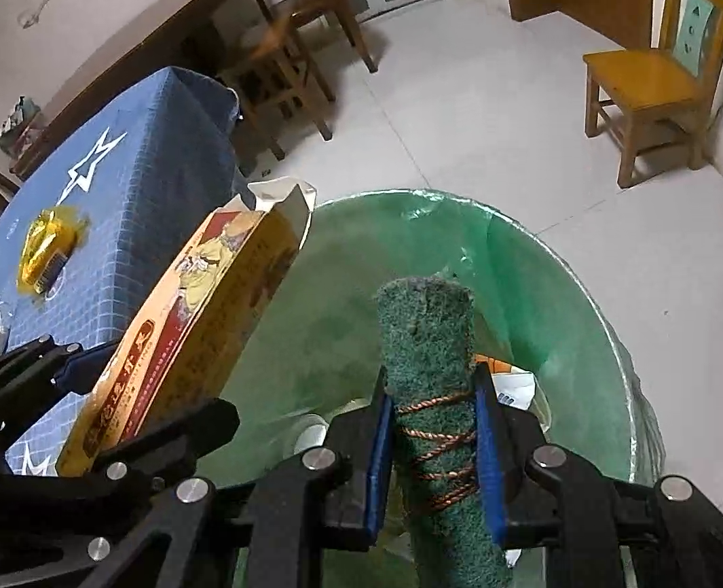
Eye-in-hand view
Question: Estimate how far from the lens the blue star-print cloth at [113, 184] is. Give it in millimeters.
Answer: Roughly 368 mm

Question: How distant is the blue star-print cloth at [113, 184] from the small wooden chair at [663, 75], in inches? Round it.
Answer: Roughly 43 in

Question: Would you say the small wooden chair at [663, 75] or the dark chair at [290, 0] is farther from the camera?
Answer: The dark chair

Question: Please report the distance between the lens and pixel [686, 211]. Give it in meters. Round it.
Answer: Roughly 0.78 m

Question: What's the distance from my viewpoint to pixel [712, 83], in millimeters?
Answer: Roughly 599 mm

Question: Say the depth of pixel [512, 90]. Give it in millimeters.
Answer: Roughly 1246 mm

